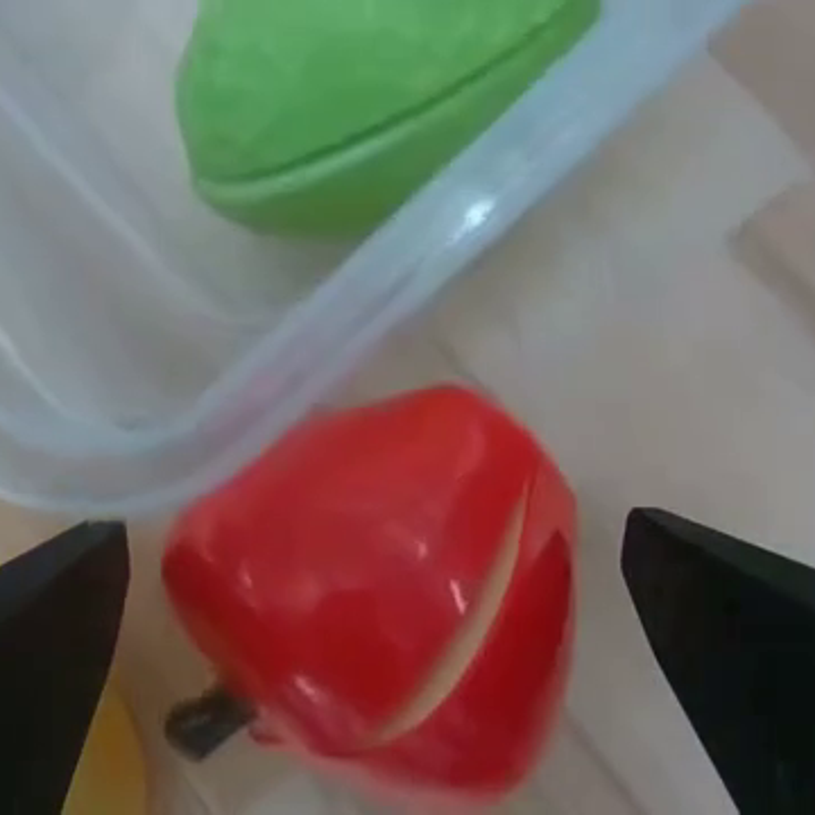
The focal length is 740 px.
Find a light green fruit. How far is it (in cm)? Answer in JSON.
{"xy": [363, 91], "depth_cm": 9.5}
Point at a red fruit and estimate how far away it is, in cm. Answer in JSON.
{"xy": [374, 589], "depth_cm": 8.6}
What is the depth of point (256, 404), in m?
0.073
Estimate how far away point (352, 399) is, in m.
0.140
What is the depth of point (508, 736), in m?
0.091
